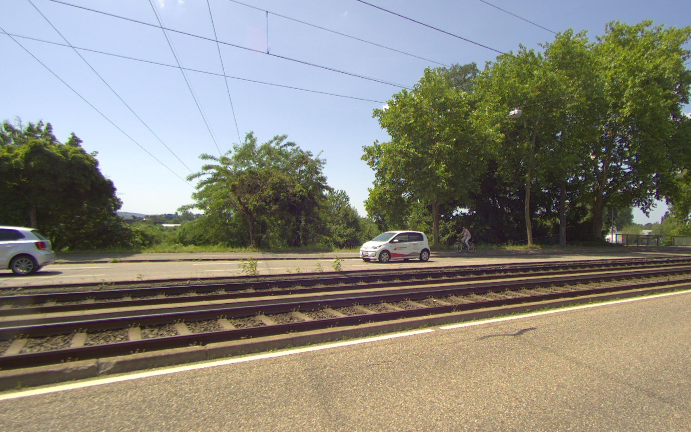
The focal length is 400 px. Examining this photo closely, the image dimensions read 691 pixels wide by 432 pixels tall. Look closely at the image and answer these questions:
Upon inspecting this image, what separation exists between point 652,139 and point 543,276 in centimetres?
2805

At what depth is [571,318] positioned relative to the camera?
6.37 m

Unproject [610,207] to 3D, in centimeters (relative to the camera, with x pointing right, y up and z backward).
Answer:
(2755, 87, -4122)

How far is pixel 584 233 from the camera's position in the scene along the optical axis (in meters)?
42.6

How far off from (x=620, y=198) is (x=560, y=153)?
20935 millimetres

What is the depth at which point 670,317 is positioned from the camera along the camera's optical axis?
6.51 m

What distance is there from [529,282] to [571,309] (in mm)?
4329

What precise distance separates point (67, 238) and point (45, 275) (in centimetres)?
212

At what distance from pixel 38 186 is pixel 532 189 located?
38877 mm

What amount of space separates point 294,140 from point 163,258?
23.0 metres

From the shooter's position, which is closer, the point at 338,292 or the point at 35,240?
the point at 338,292

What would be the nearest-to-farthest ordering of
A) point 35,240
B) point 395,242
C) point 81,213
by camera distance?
point 35,240 < point 395,242 < point 81,213

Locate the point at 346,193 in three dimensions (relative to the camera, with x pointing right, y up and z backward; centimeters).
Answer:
(14, 353, -6712)

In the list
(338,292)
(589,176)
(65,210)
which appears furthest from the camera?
(589,176)

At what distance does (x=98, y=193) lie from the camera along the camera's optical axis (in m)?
20.4

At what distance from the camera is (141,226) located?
94.3 feet

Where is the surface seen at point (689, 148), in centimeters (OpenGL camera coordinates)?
(2920, 550, -3365)

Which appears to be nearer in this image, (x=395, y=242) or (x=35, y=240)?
(x=35, y=240)

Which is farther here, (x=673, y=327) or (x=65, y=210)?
(x=65, y=210)

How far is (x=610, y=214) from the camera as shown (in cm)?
4294

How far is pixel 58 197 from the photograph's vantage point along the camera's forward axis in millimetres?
19752

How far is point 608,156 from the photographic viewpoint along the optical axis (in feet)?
126

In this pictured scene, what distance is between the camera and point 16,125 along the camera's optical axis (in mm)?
23878
